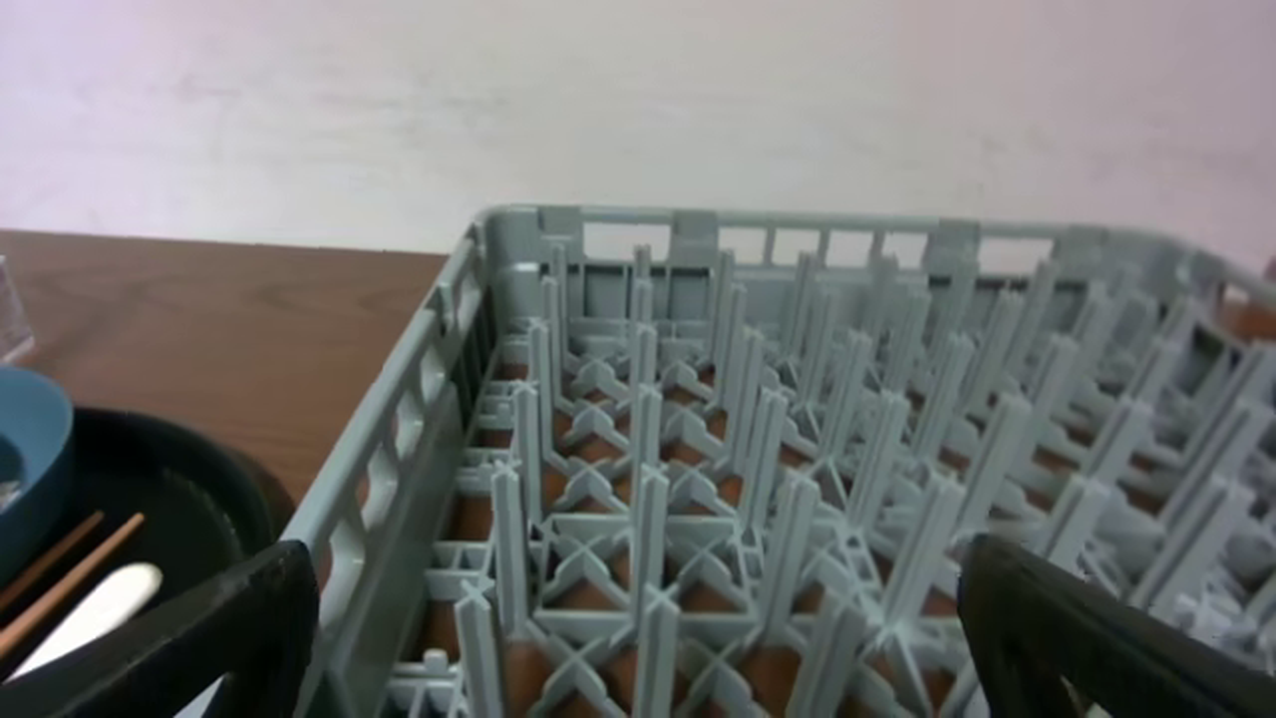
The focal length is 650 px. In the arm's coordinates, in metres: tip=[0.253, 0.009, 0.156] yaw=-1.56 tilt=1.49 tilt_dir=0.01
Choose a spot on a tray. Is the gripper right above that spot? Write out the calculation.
Tray: pixel (710, 411)
Spot straight below the gripper: below the picture
Gap right in the picture ≈ 0.047 m
Gap up in the picture ≈ 0.266 m
Picture right, in the arm's axes = (cos(yaw), sin(yaw)) = (cos(-1.56), sin(-1.56)) = (0.011, -1.000)
Picture up, in the arm's axes = (-sin(yaw), cos(yaw)) = (1.000, 0.011)
Move = gap right × picture right + gap up × picture up = 0.047 × (0.011, -1.000) + 0.266 × (1.000, 0.011) = (0.267, -0.044) m
New position = tip + move = (0.253, 0.009) + (0.267, -0.044) = (0.520, -0.035) m
Length of the move = √(0.267² + (-0.044)²) = 0.271 m
Lined up (within 0.02 m)? 0.271 ≥ 0.02, so no
